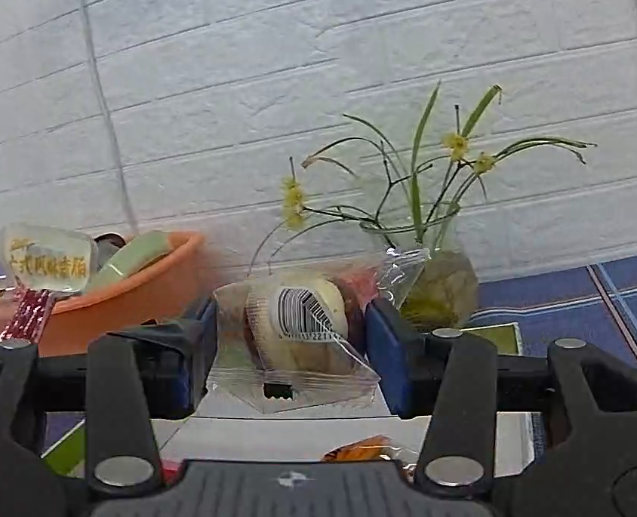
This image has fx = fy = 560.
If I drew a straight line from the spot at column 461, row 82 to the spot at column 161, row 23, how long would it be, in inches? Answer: 14.5 inches.
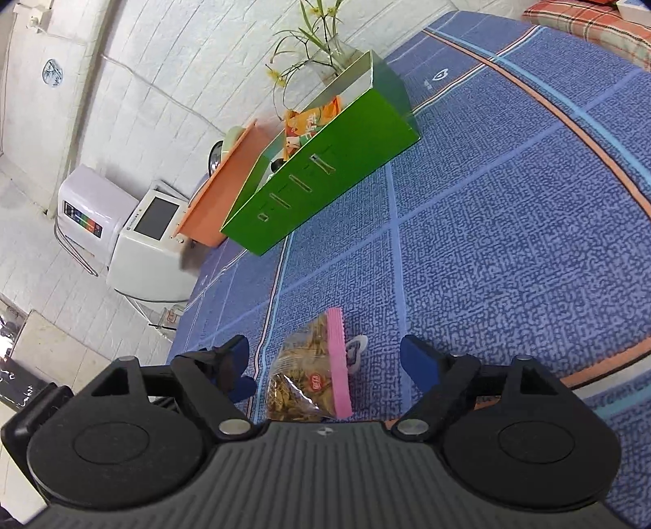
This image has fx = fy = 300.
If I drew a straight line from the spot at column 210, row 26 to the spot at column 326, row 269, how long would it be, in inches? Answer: 27.1 inches.
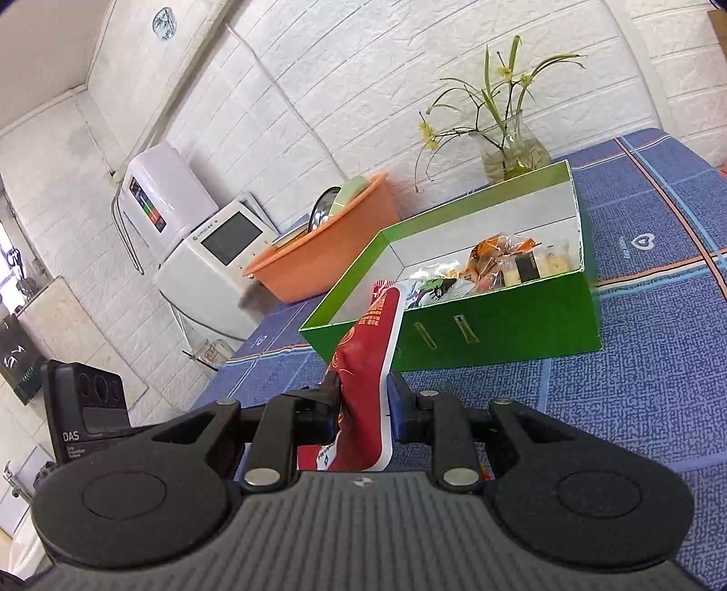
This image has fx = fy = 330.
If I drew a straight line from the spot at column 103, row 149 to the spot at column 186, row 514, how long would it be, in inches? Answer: 59.6 inches.
